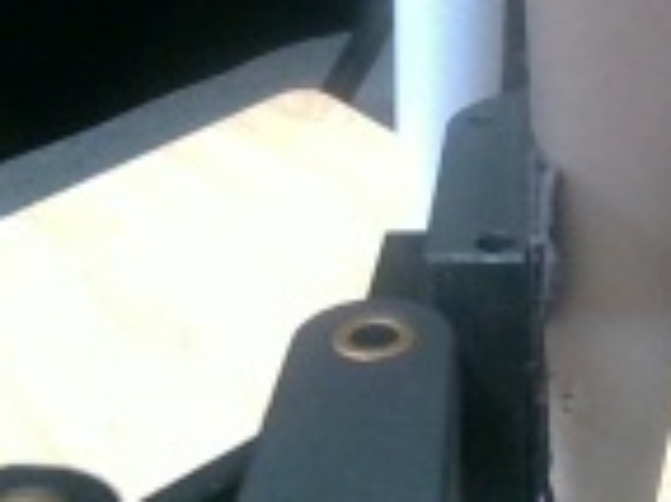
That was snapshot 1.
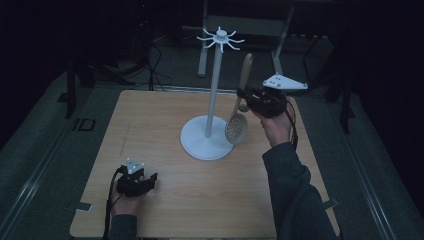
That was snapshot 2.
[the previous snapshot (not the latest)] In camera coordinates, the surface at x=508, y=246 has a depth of 8 centimeters.
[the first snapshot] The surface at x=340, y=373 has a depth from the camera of 7 centimeters.
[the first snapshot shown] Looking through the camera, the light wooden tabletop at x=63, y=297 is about 56 centimeters away.
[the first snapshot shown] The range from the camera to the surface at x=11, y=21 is 149 centimeters.
